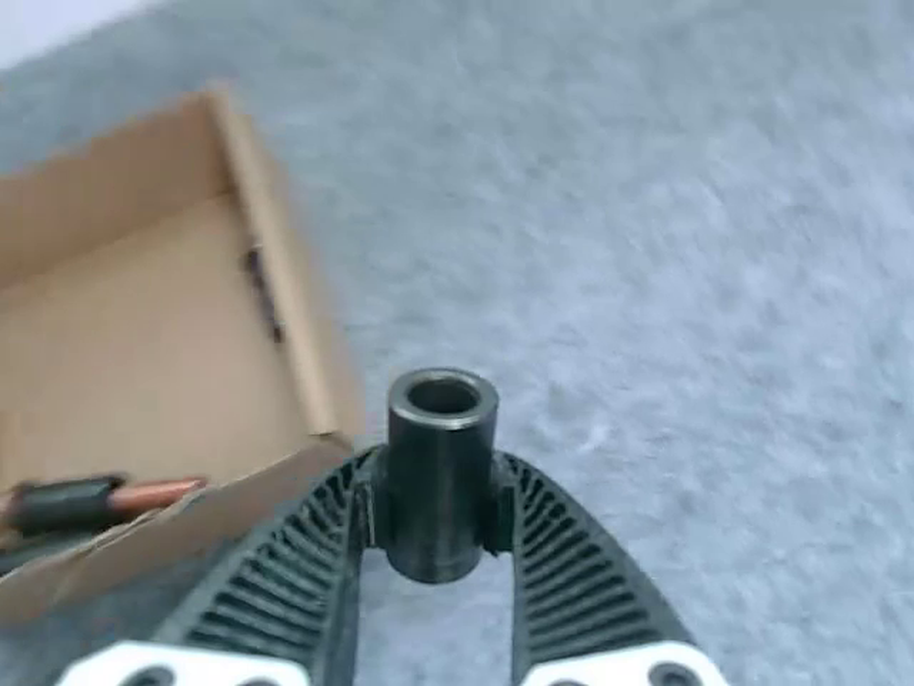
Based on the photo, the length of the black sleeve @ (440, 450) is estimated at 38 mm.
